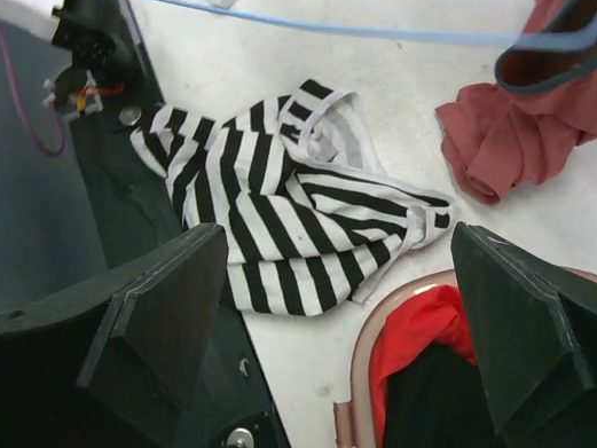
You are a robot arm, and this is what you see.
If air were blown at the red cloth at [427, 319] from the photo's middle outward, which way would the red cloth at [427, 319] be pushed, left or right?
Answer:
Right
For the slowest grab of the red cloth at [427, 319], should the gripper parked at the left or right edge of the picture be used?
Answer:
Left
